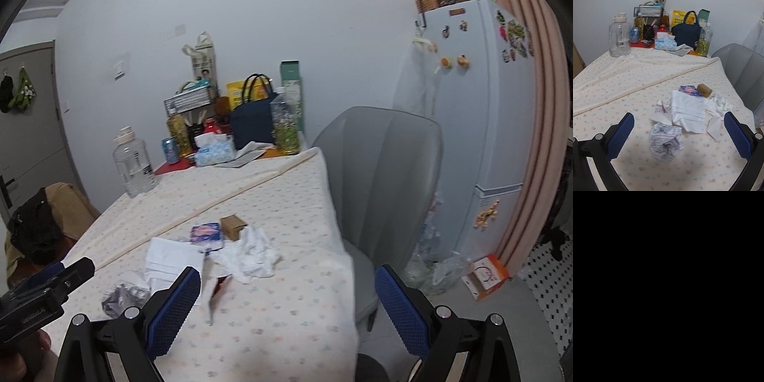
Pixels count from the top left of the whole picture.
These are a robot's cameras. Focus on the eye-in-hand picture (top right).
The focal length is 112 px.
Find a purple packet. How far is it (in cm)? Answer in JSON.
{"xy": [689, 90], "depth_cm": 34.9}
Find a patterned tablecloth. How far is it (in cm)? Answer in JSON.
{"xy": [609, 93], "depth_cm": 29.7}
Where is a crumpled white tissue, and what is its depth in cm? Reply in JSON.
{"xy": [718, 106], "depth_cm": 31.8}
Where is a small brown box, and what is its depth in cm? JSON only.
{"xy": [704, 89], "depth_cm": 35.8}
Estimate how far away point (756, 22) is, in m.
0.948
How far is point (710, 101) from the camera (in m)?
0.331
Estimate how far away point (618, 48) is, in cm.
49.0
